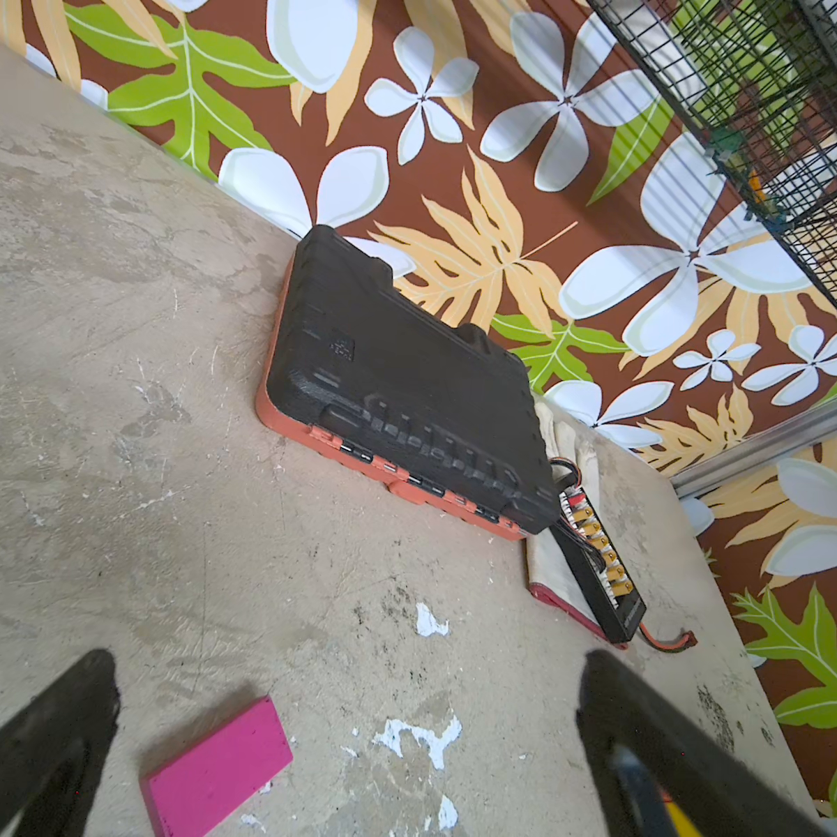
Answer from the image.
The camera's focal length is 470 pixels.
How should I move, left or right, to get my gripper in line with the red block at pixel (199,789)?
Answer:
left
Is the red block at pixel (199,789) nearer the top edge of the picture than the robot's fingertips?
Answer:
no
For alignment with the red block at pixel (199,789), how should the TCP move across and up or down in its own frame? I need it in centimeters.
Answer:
left by 6.1cm, down by 13.3cm
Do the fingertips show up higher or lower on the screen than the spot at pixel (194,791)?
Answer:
higher
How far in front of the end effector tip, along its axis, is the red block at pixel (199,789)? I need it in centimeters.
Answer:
5.0cm
